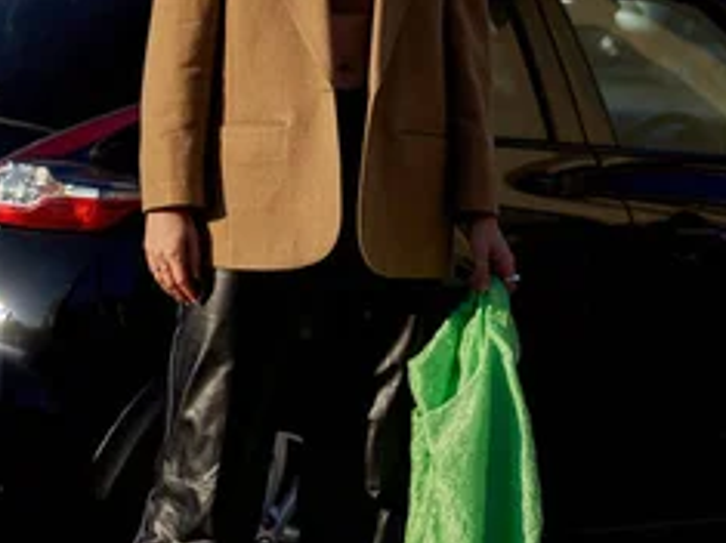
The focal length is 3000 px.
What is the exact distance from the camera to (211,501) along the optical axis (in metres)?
4.41

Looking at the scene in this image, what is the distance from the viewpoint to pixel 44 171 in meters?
5.59

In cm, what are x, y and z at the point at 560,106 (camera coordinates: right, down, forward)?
(41, -34, 622)

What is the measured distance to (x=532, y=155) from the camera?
6111 mm

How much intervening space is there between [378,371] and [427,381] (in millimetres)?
85

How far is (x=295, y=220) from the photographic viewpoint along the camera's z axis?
4.31 meters

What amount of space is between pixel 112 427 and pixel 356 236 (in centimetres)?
130

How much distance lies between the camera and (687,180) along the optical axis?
639 cm

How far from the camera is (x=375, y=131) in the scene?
4.35 metres

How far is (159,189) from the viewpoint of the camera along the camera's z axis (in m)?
4.30

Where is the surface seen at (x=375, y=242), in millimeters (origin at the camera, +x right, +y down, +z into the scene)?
(18, -43, 4354)

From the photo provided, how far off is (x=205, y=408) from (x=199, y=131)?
0.41 metres

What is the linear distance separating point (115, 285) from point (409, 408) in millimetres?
1173

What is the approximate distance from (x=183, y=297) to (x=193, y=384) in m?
0.13

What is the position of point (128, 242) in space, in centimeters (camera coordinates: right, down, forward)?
(-44, -5, 558)

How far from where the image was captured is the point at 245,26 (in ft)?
14.1

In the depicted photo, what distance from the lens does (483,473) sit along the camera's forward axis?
444 centimetres

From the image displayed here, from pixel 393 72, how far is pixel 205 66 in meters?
0.28
